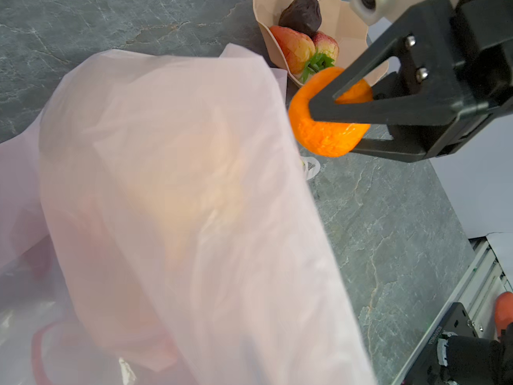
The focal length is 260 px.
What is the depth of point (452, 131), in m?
0.16
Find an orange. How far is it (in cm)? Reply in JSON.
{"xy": [329, 139], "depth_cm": 17.8}
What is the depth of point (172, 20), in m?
0.33
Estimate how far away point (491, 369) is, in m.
0.33
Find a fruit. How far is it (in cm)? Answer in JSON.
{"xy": [300, 17], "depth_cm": 37.9}
